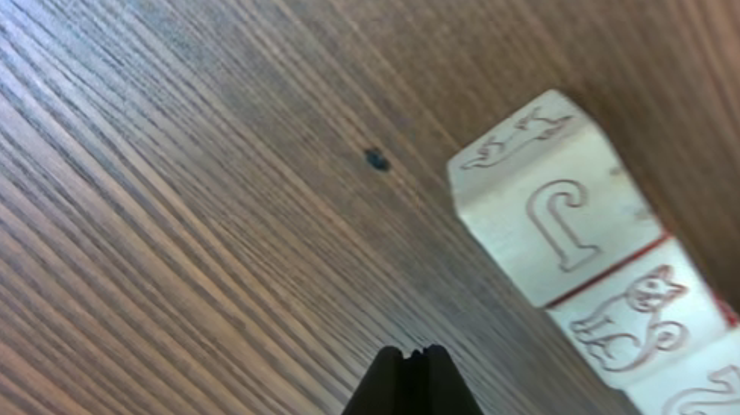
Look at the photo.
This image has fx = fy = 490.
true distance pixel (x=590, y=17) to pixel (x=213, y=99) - 8.7 cm
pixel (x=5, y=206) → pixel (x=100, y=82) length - 4.6 cm
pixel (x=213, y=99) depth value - 11.8 cm
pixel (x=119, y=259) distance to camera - 14.1 cm
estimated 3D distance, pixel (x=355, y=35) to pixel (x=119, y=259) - 8.9 cm
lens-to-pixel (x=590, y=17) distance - 10.2 cm
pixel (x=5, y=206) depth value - 13.6 cm
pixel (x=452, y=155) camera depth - 11.8 cm
